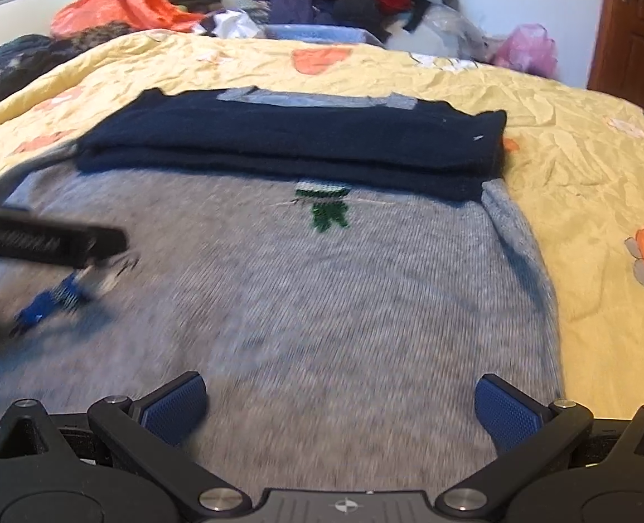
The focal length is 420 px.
What depth would a depth sensor at the camera report for pixel (251, 269)?
a) 760 mm
b) 200 mm
c) 487 mm
d) 312 mm
-> b)
Looking at this photo, what's the depth of pixel (361, 3)?
a) 1447 mm
b) 3115 mm
c) 312 mm
d) 672 mm
-> a)
Which of the two, pixel (444, 369) or pixel (42, 188), is further from the camera?
a) pixel (42, 188)
b) pixel (444, 369)
-> a)
At what distance from the camera does pixel (575, 199) appear?
a) 260 mm
b) 159 mm
c) 426 mm
-> a)
